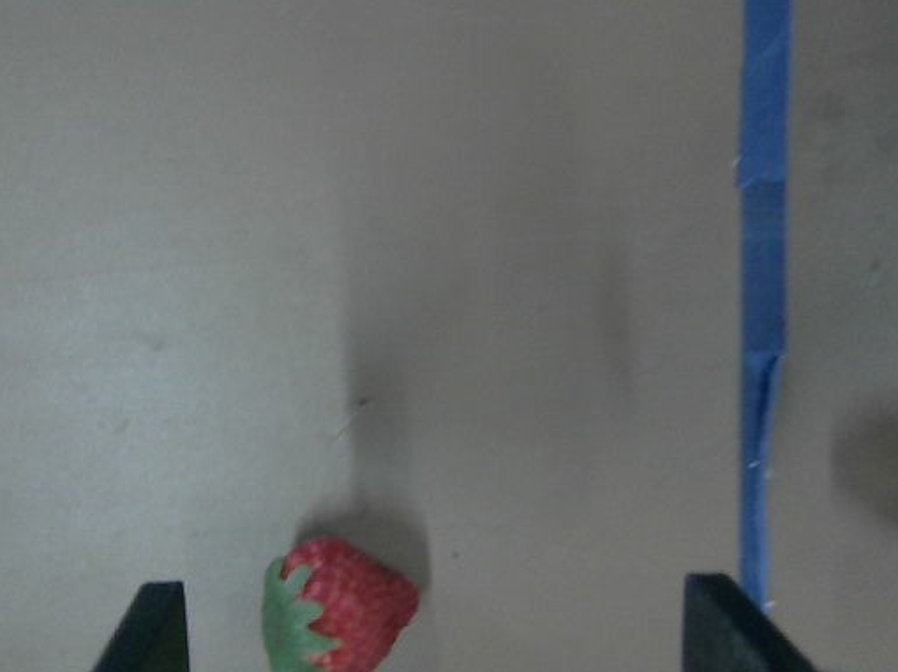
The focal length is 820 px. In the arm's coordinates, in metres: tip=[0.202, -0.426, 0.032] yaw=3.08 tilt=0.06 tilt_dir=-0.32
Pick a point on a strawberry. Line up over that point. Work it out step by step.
Strawberry: at (339, 611)
Where the gripper would land: (429, 525)
Gap right in the image: about -0.019 m
Gap up in the image: about -0.011 m
Image right, in the arm's axes = (cos(yaw), sin(yaw)) = (cos(3.08), sin(3.08)) = (-0.998, 0.062)
Image up, in the arm's axes = (-sin(yaw), cos(yaw)) = (-0.062, -0.998)
Move = gap right * image right + gap up * image up = -0.019 * (-0.998, 0.062) + (-0.011) * (-0.062, -0.998) = (0.020, 0.010) m
New position = tip + move = (0.202, -0.426) + (0.020, 0.010) = (0.222, -0.416) m
Length of the move = sqrt(0.020^2 + 0.010^2) = 0.022 m
Lined up to begin with (within 0.02 m)? 0.022 >= 0.02, so no
